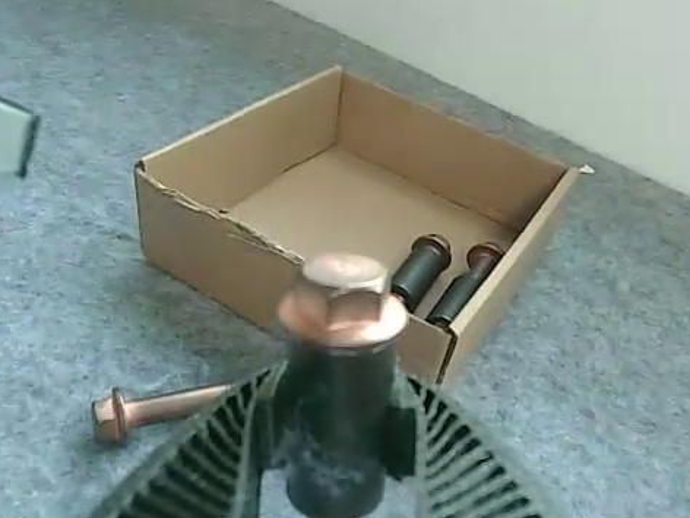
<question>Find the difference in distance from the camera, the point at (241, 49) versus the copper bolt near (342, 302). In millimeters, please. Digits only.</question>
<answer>405</answer>
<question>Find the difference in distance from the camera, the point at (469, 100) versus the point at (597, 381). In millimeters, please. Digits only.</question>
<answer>208</answer>
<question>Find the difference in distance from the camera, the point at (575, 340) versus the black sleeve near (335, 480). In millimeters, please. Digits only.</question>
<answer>191</answer>
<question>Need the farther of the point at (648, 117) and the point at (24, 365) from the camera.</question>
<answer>point at (648, 117)</answer>
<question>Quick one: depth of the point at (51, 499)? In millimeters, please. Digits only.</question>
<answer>212</answer>
